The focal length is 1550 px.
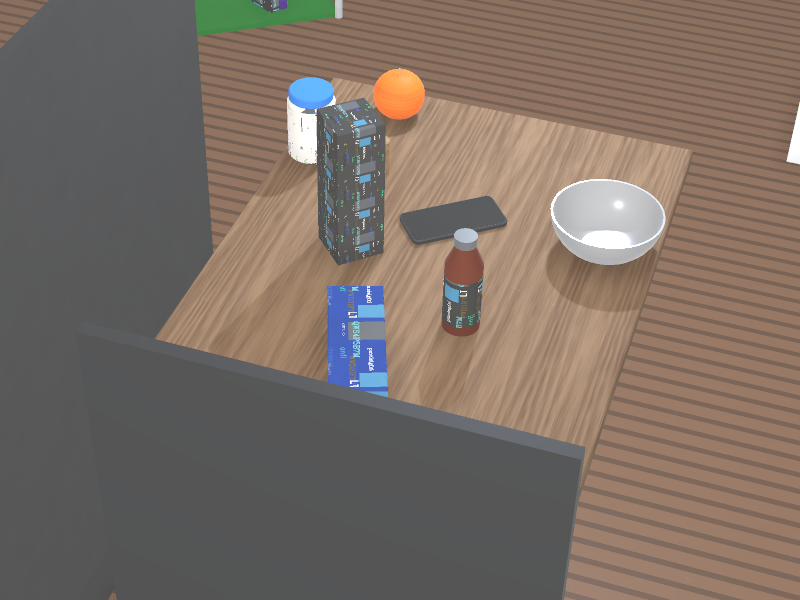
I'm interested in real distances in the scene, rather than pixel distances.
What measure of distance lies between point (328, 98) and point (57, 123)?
0.387m

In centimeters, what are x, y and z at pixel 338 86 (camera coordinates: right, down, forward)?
(-9.8, -34.0, 247.7)

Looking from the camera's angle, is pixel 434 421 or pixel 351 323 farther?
pixel 351 323

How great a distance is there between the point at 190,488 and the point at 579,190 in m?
0.701

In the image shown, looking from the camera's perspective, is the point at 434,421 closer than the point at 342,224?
Yes

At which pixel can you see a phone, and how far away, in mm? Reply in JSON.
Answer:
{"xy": [452, 219], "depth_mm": 2207}

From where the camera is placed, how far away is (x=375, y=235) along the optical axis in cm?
213.2

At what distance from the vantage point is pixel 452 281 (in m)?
1.976

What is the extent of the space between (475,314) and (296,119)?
0.450 meters

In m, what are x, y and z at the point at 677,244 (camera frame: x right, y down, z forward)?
(0.631, -0.126, 3.530)

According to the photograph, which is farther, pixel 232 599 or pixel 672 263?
pixel 672 263

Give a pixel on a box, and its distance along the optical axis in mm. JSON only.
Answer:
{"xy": [351, 180], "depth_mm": 2052}

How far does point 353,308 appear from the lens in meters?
1.955

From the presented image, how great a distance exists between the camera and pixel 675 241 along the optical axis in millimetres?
3539

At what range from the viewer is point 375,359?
1.884 metres

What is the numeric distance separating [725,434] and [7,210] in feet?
5.211

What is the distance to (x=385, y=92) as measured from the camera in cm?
236.4

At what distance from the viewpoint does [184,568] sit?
6.658 ft

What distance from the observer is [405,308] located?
81.55 inches
